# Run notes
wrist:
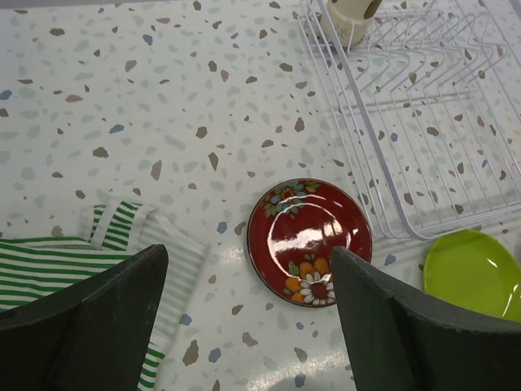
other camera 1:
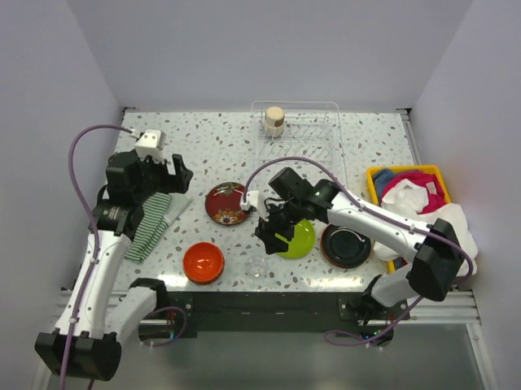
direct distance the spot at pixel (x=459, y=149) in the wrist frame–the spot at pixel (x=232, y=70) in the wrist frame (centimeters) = 37.5
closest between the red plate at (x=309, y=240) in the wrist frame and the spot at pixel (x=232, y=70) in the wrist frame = red plate at (x=309, y=240) in the wrist frame
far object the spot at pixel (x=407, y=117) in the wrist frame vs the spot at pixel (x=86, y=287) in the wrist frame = spot at pixel (x=407, y=117) in the wrist frame
